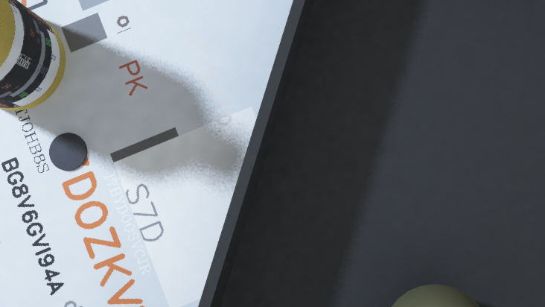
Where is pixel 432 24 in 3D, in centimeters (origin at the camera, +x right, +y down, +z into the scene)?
(10.8, -8.7, 62.9)

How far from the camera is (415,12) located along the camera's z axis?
2.068 ft

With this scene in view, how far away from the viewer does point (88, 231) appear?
635 millimetres

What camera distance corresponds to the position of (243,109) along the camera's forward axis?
635mm

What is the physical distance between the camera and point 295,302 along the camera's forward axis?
0.620 m

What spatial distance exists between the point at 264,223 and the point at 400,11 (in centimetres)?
16.9

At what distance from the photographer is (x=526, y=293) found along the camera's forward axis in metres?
0.612

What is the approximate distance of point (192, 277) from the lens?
2.061ft

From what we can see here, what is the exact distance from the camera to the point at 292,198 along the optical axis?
0.626m

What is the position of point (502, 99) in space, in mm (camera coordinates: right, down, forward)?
(153, -36, 623)

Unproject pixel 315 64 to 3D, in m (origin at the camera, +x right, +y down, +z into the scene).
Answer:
(0.029, -0.060, 0.632)

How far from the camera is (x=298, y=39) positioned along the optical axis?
59.6cm

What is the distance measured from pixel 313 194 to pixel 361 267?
0.189 ft

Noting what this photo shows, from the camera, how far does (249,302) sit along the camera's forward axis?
62.2 cm
